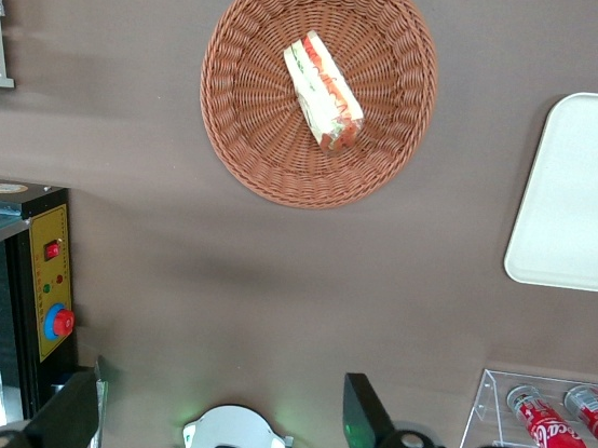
**Question:** Guess the length of the sandwich. Reply in plain English.
**Answer:** Somewhere around 151 millimetres.

**Question:** How far should the jaws open to grab the sandwich? Reply in plain English.
**Answer:** About 58 millimetres.

**Question:** distance from camera to the sandwich? Reply in plain English.
**Answer:** Roughly 484 millimetres.

